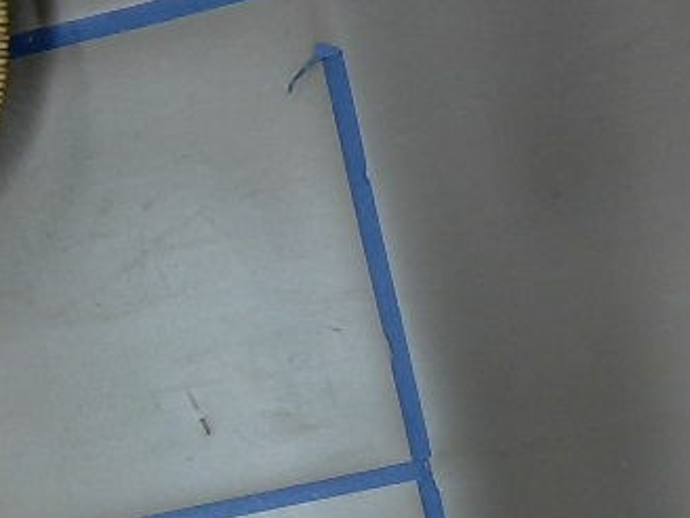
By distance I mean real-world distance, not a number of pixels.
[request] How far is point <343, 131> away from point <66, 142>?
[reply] About 5.0 inches
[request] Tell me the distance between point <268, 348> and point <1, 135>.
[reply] About 6.1 inches
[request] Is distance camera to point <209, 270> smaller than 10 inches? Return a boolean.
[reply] False
